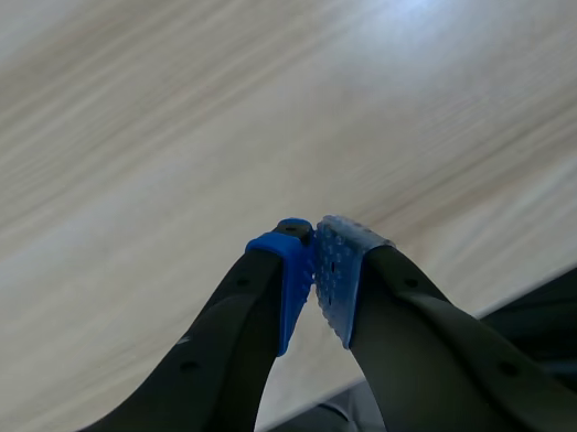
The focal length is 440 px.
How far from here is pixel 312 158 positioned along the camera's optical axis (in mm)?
176

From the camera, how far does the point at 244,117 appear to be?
18.1 cm

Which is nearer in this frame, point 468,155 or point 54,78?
point 468,155

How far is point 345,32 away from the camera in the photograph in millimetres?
175

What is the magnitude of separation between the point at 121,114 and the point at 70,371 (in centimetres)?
11.9

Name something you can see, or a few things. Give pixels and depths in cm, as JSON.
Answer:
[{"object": "table", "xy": [143, 110], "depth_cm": 18.9}]

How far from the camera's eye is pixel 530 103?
6.41 inches

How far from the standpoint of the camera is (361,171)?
6.81 inches

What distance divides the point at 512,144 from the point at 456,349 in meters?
0.120

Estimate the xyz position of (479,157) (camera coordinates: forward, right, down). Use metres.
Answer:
(0.165, 0.072, -0.022)

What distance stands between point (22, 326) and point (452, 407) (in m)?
0.198

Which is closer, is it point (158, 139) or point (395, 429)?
point (395, 429)

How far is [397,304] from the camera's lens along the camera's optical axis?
0.287ft

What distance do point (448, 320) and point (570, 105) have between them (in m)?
0.127

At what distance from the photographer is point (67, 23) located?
0.196m

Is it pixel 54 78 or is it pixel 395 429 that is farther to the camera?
pixel 54 78

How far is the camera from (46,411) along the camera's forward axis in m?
0.194

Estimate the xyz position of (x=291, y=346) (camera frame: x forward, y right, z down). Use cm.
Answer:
(17.5, 0.1, 5.3)
